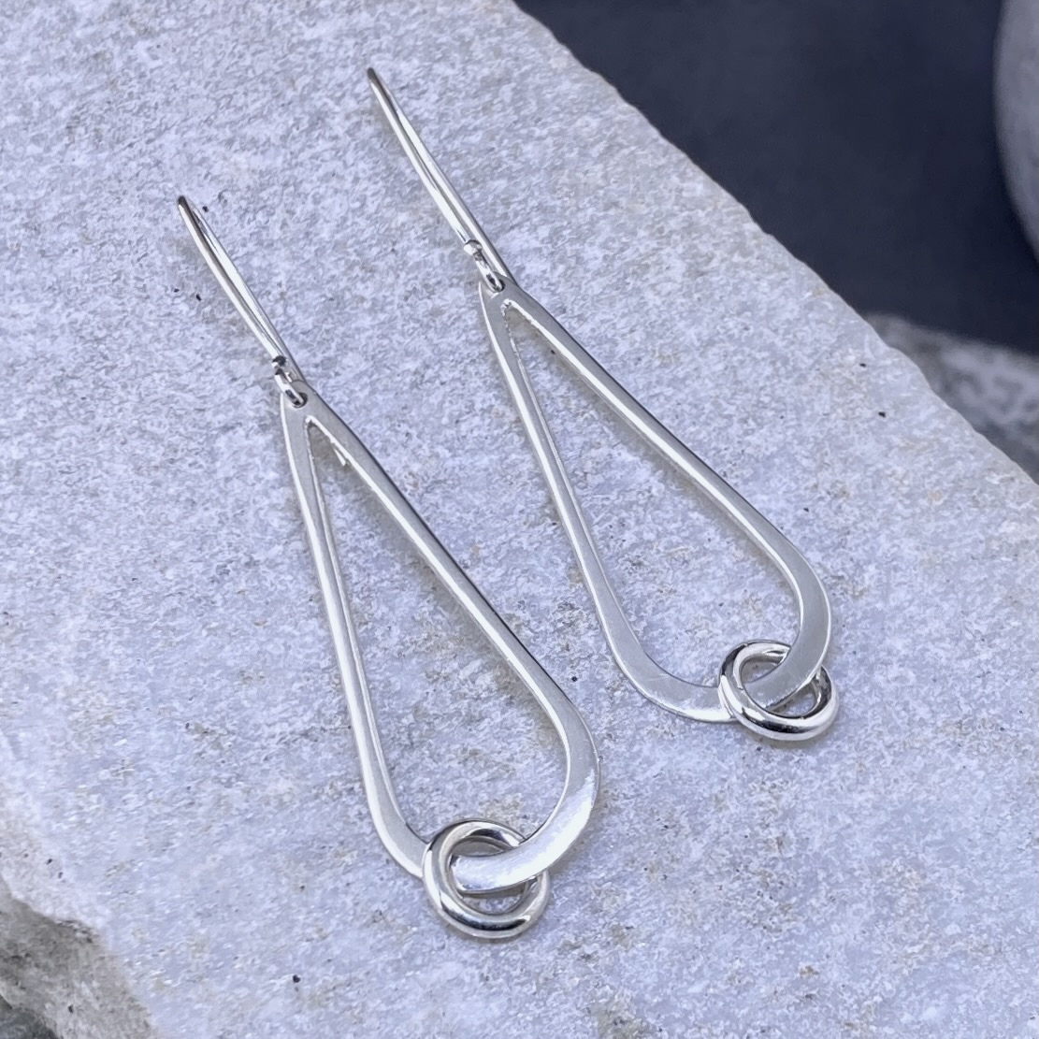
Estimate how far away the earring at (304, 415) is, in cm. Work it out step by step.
Endpoints: (180, 208), (598, 760)
Real span ≈ 5.6 cm
Apparent span = √((598 − 180)² + (760 − 208)²) = 692 px
Focal length ≈ 1120 px
Distance from the camera = focal length × real span ÷ apparent span = 1120 × 5.6 ÷ 692 = 9.1 cm
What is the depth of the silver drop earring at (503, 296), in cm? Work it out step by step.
Endpoints: (366, 76), (828, 601)
Real span ≈ 5.9 cm
Apparent span = √((828 − 366)² + (601 − 76)²) = 699 px
Distance from the camera = focal length × real span ÷ apparent span = 1120 × 5.9 ÷ 699 = 9.5 cm
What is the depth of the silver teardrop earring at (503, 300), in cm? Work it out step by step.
Endpoints: (371, 88), (831, 612)
Real span ≈ 5.9 cm
Apparent span = √((831 − 371)² + (612 − 88)²) = 697 px
Distance from the camera = focal length × real span ÷ apparent span = 1120 × 5.9 ÷ 697 = 9.5 cm
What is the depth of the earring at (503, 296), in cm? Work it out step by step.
Endpoints: (366, 76), (828, 601)
Real span ≈ 5.9 cm
Apparent span = √((828 − 366)² + (601 − 76)²) = 699 px
Distance from the camera = focal length × real span ÷ apparent span = 1120 × 5.9 ÷ 699 = 9.5 cm
